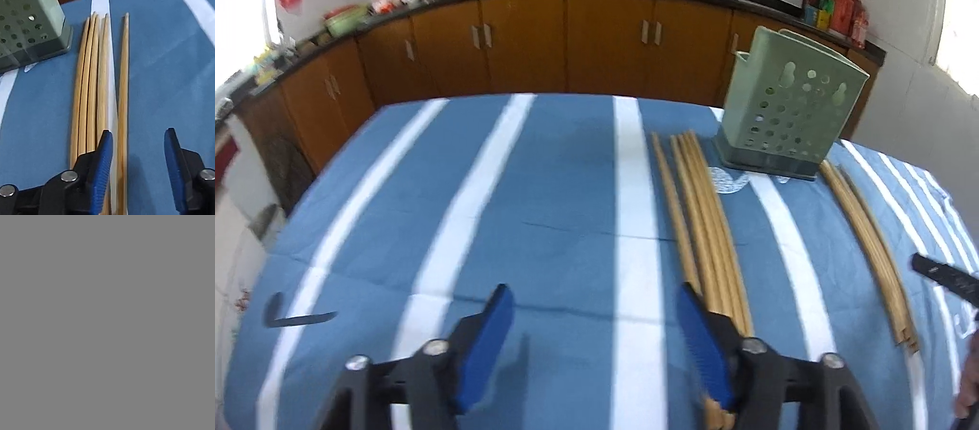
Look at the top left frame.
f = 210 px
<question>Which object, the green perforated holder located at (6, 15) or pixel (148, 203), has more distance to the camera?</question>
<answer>the green perforated holder located at (6, 15)</answer>
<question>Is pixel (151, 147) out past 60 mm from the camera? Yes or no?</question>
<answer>yes</answer>
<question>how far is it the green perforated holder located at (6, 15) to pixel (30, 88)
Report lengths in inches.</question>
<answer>approximately 3.5 in</answer>
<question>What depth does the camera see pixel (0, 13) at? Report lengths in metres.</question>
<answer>approximately 0.196 m</answer>
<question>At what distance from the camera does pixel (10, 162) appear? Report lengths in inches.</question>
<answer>approximately 7.3 in</answer>
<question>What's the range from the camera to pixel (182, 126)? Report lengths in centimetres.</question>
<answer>approximately 15.3 cm</answer>
